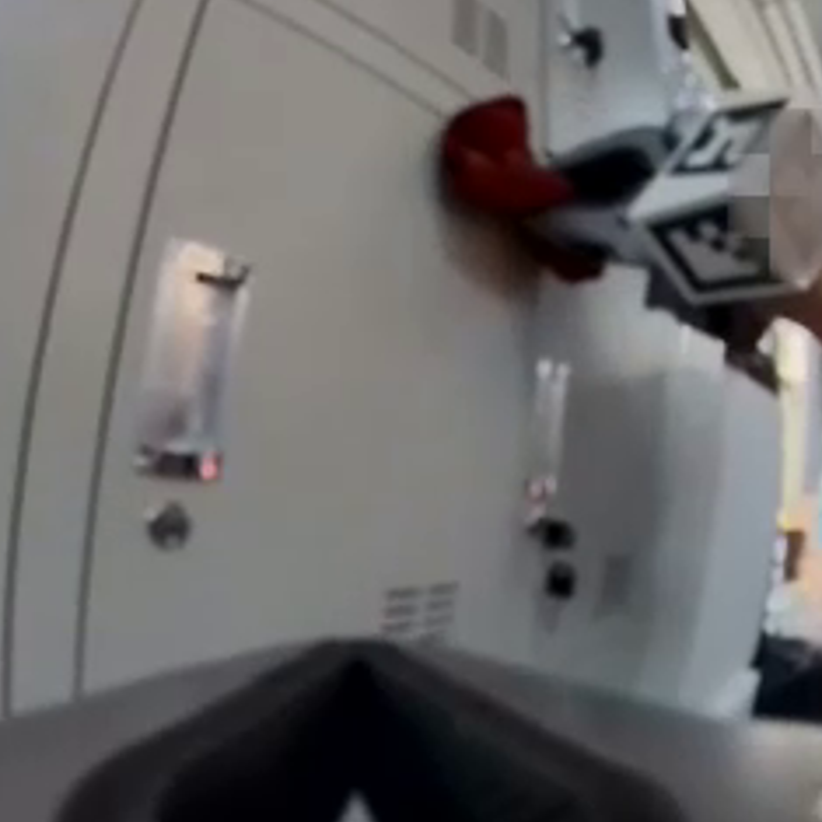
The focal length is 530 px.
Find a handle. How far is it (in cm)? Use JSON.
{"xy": [190, 362], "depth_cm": 23.8}
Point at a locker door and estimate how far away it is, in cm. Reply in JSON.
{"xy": [344, 362], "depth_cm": 29.0}
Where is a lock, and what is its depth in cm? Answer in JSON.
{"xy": [169, 529], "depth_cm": 23.2}
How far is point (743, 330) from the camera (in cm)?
28.7
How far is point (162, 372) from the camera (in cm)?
23.1
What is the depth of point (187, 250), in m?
0.237
